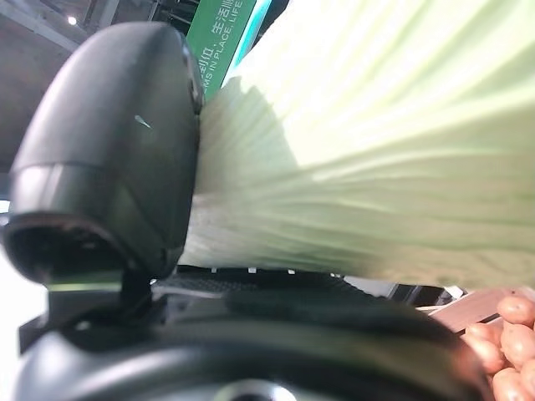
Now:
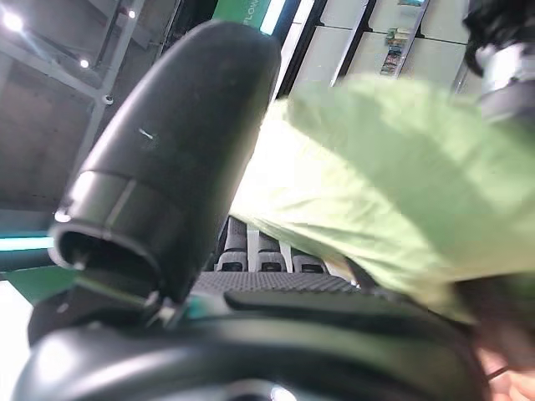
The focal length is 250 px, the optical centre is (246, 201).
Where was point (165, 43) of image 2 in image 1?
[160, 1]
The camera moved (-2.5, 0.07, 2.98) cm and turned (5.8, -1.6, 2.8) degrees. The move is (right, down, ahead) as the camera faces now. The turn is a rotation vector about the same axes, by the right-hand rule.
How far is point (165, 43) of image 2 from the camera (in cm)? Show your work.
Match in image 1: (160, 1)
Lens distortion: small
Without the rotation = (160, 1) rotated by (-5.8, 1.6, -2.8) degrees = (165, 45)
Shift in y = 45 - 43 = 2 px, too small to triangulate
Depth by eye ≈ 345.8 cm
